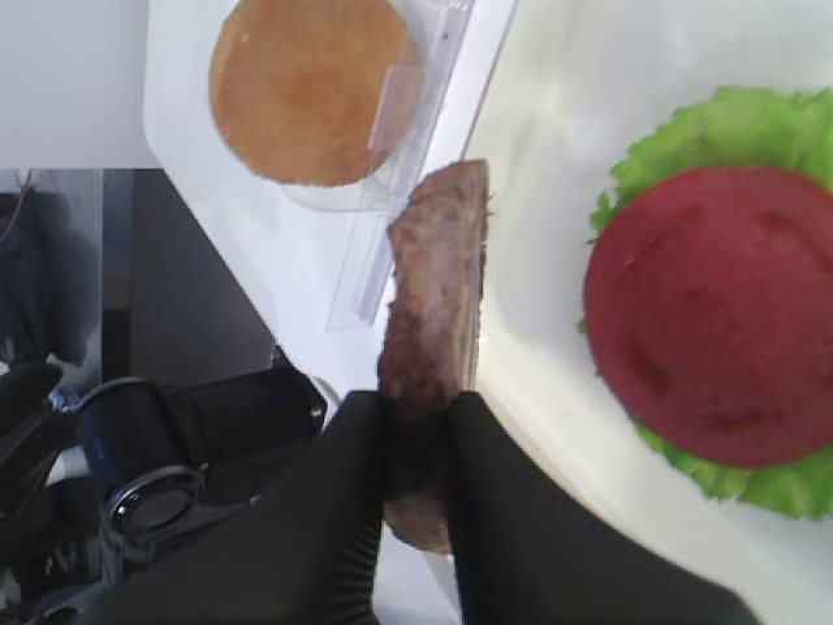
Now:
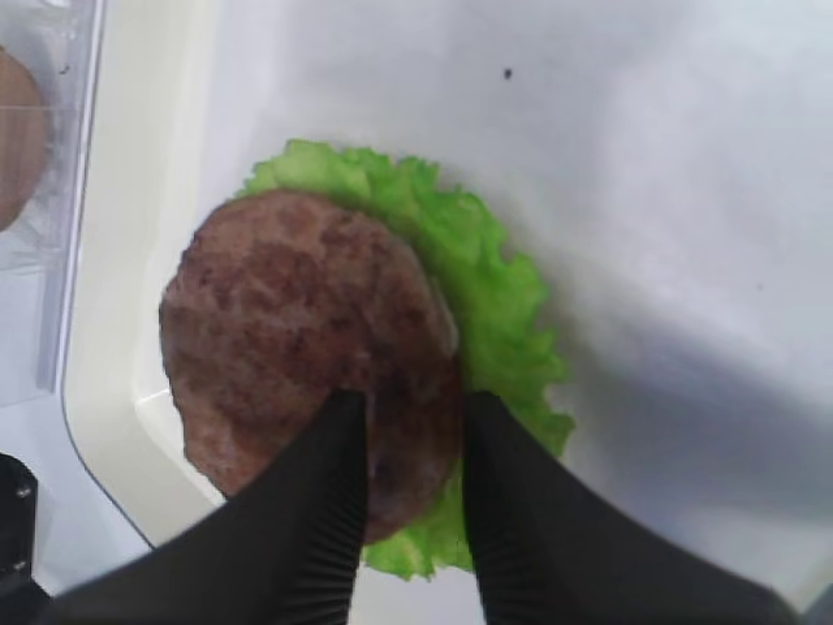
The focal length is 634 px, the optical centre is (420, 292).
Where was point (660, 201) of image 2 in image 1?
out of view
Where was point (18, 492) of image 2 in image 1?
[312, 413]
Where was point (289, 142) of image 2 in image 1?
[719, 89]
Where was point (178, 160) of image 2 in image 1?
[554, 116]
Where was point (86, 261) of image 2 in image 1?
hidden
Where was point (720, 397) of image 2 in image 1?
out of view
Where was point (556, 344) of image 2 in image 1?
out of view
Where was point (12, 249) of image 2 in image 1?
[367, 194]
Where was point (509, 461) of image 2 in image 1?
on the gripper
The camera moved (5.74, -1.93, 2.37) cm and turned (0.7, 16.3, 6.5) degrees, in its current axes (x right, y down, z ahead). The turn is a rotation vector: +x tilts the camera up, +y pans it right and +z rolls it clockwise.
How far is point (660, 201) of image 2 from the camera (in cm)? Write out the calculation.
Match in image 1: out of view, so can't triangulate
Estimated depth ~ 13.3 cm
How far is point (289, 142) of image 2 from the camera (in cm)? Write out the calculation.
Match in image 1: (719, 89)
Lens distortion: small
With the camera's turn undone = (719, 89) rotated by (-0.7, -16.3, -6.5) degrees = (498, 93)
Shift in x = 498 - 289 = 209 px
Pixels from centre = 498 - 420 = 78 px
Depth = (focal length * move right - pixels from centre * move ahead) / shift = (634 * 5.74 - 78 * 2.37) / 209 = (3639.16 - 184.86) / 209 = 3454.3 / 209 = 16.5 cm
